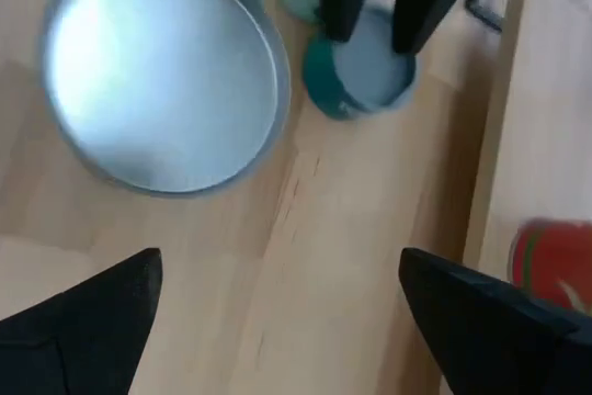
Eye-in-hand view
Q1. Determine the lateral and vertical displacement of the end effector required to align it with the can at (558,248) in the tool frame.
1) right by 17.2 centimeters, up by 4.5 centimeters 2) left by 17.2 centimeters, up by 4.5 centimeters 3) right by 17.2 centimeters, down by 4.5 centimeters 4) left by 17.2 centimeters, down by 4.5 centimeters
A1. 3

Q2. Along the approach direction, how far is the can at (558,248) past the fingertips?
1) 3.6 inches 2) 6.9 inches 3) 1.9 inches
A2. 1

